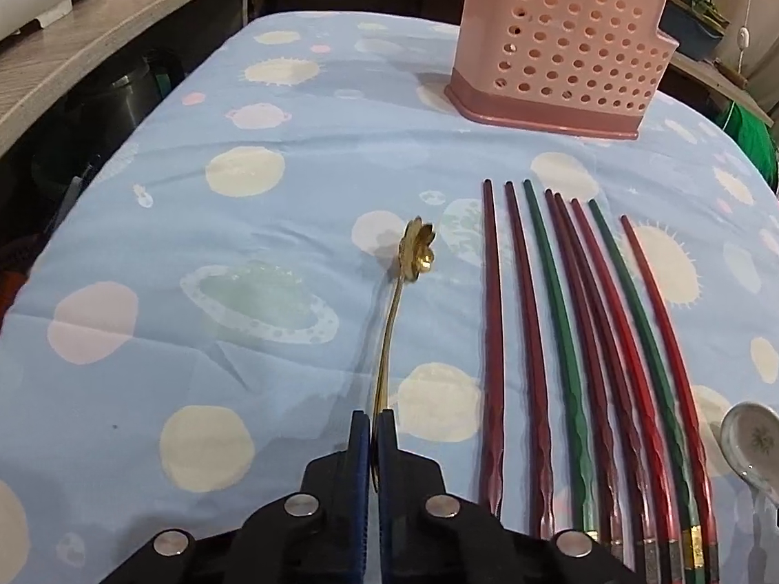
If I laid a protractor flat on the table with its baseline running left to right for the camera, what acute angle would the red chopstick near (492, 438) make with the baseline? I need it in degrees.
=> 87°
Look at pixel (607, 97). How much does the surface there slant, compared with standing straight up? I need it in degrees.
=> 6°
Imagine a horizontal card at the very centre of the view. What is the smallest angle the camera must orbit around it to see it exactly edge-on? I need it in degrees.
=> 53°
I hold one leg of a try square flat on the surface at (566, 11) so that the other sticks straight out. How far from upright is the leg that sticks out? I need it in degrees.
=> 90°
